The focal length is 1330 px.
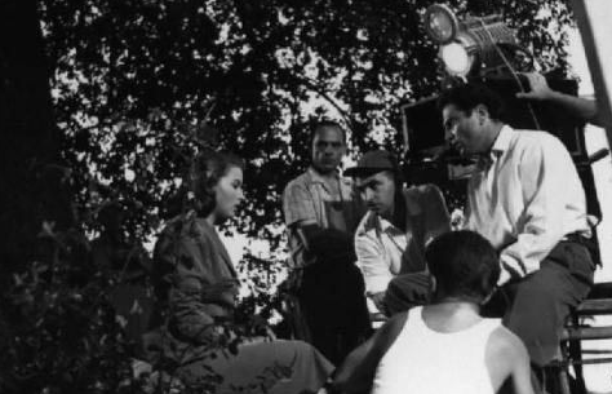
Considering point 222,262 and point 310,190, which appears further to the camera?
point 310,190

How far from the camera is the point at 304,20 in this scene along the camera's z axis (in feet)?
36.7

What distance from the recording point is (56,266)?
417cm

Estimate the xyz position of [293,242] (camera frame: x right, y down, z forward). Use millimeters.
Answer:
(-57, 210, 6176)

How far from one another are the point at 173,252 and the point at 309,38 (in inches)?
281

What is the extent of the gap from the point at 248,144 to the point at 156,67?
979 mm

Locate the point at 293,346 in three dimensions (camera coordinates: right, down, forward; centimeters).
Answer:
(-4, 51, 455)

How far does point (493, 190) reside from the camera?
4965 millimetres

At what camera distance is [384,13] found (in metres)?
10.7

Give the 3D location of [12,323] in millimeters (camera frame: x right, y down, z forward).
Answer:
(-910, 392, 4126)

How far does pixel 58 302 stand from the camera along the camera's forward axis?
4.06m

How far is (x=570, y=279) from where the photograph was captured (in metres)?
4.64

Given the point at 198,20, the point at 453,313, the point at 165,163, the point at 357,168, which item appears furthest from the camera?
the point at 198,20

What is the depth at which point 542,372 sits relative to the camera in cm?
450

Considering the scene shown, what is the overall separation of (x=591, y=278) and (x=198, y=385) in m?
1.46

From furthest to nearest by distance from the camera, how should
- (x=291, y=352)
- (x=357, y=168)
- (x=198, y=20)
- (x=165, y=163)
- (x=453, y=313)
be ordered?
(x=198, y=20) → (x=165, y=163) → (x=357, y=168) → (x=291, y=352) → (x=453, y=313)

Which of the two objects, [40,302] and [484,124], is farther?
[484,124]

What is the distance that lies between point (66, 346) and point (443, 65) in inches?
91.4

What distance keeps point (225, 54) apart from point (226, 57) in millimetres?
24

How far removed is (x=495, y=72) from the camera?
5591mm

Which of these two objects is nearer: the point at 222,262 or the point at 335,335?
the point at 222,262

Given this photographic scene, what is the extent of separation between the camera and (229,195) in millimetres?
4925

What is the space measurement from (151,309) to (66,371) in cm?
36
